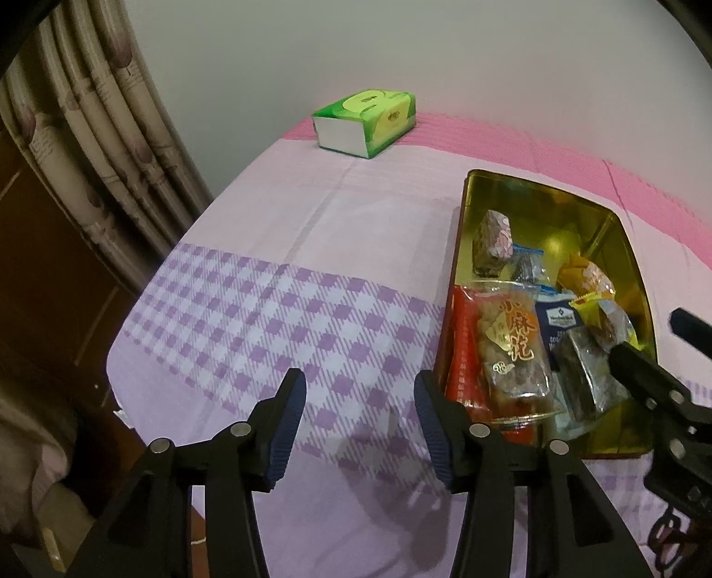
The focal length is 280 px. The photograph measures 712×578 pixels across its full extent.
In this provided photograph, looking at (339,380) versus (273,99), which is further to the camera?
(273,99)

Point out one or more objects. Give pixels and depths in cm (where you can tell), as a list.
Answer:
- curtain (105, 143)
- green tissue box (367, 122): 30.9 cm

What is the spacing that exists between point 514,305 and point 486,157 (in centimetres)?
28.1

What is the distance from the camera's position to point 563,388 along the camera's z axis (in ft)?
0.473

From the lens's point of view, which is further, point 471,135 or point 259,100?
point 259,100

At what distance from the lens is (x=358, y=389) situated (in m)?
0.183

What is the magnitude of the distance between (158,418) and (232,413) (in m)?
0.084

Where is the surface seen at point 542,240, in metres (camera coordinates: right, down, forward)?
(0.189, -0.051, 0.238)

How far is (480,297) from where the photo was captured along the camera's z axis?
0.546ft

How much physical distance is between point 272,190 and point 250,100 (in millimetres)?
401

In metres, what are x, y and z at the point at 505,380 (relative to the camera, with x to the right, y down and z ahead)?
(0.079, 0.048, 0.129)

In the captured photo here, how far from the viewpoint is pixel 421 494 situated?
13.9 centimetres

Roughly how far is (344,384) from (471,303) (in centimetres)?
10.0

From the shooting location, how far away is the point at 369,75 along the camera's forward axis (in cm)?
41.0

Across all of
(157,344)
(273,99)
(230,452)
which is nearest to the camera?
(230,452)

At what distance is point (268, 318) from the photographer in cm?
22.8

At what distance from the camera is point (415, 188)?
0.990 ft

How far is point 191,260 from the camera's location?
288 mm
